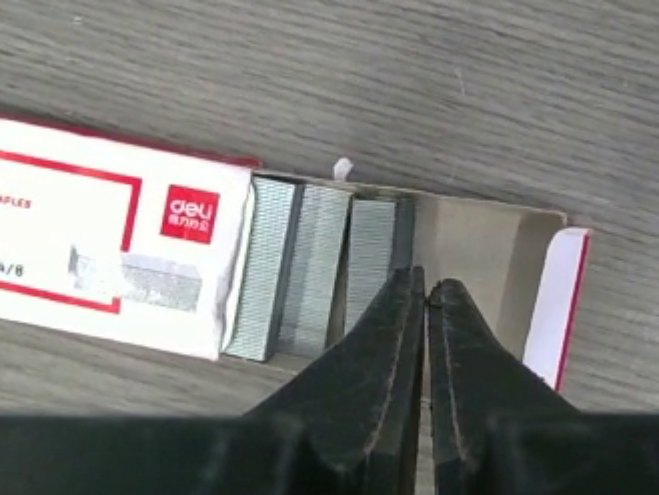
Q: If I'm looking through this camera, how far away is point <411, 295> in m? Just the number.
A: 0.137
Q: What is the distance between the camera and point <639, 321> in m? Just the number.
A: 0.154
Q: Give me the range from the camera to point <609, 401>. Answer in m. Just the number.
A: 0.157
Q: What distance is point <243, 1> from the camera at in m? Just the number.
A: 0.158
Q: Give me the range from the camera to point <589, 43>. Answer in m. Just the number.
A: 0.148
Q: How far away does point <401, 65> sit from the point where this was shot in m? Just the number.
A: 0.155
Q: Need depth of point <557, 335> from the camera. Answer in m. Just the number.
A: 0.155
